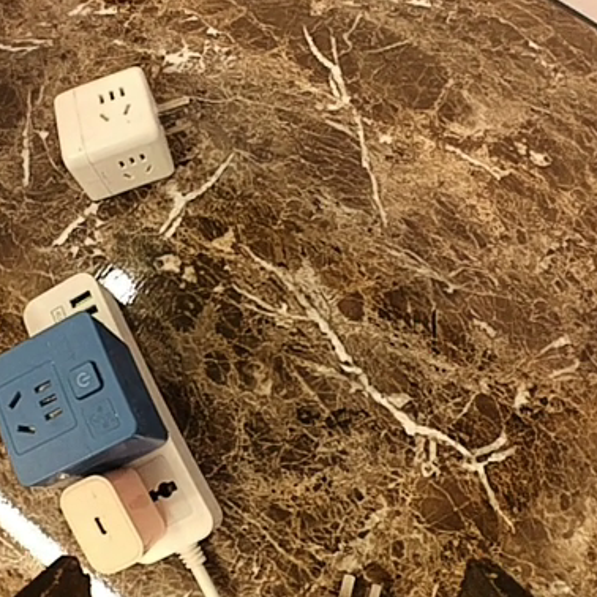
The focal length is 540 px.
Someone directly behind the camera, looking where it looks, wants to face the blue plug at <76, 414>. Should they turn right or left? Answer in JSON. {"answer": "left"}
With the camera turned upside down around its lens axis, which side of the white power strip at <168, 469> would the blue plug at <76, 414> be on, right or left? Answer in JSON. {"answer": "right"}
